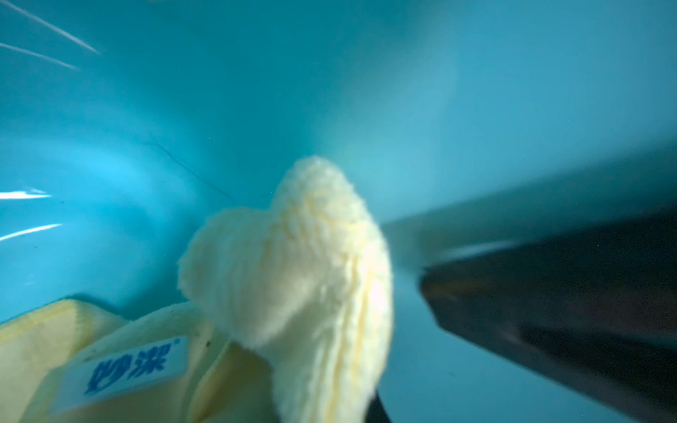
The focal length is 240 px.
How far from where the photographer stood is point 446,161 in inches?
2.04

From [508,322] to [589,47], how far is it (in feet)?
0.173

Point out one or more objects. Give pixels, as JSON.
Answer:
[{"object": "cloth", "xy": [300, 274]}, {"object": "blue label", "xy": [131, 366]}]

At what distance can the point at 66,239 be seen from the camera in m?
0.116

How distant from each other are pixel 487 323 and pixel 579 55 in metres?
0.055

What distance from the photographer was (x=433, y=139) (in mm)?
51

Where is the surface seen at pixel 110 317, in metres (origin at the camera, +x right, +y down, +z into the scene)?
(-0.115, 0.053, 0.122)

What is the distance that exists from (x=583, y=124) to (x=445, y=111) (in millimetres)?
23

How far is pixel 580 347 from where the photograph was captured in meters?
0.050

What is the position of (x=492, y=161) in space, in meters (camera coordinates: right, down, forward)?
(0.033, -0.009, 0.049)

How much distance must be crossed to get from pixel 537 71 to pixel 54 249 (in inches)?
7.45

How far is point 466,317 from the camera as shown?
0.205 feet

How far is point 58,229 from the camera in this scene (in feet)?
0.369

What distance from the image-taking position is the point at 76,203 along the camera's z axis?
112 millimetres

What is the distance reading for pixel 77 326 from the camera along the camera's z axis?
0.113 meters
